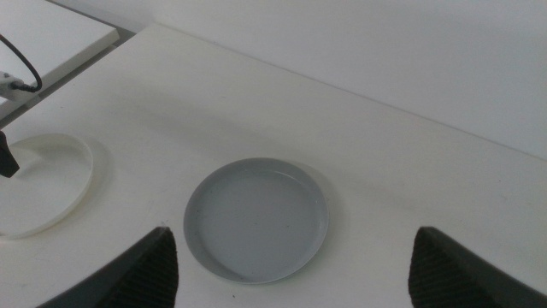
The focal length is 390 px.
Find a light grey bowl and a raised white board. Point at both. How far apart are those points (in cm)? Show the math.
Light grey bowl: pixel (255, 217), depth ≈ 51.7 cm
Raised white board: pixel (59, 34), depth ≈ 83.1 cm
Offset in the image plane ≈ 55.2 cm
Depth offset = 83.1 - 51.7 = 31.4 cm
Distance = sqrt(offset in the image plane^2 + depth offset^2) = sqrt(55.2^2 + 31.4^2) = 63.5 cm
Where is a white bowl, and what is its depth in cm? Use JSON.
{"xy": [38, 185], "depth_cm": 57.9}
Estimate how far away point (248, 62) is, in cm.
72.7
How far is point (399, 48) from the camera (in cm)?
56.2
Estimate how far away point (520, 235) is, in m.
0.49
